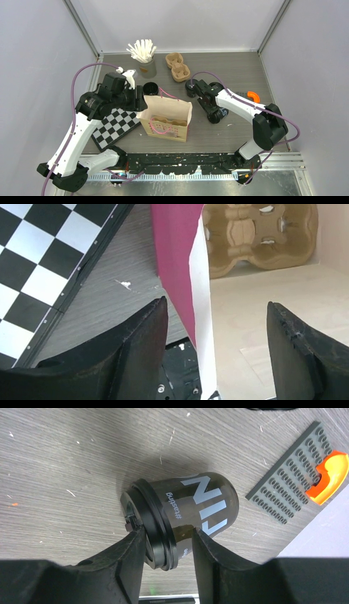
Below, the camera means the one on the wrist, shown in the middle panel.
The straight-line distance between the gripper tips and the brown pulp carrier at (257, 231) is 27.4cm.
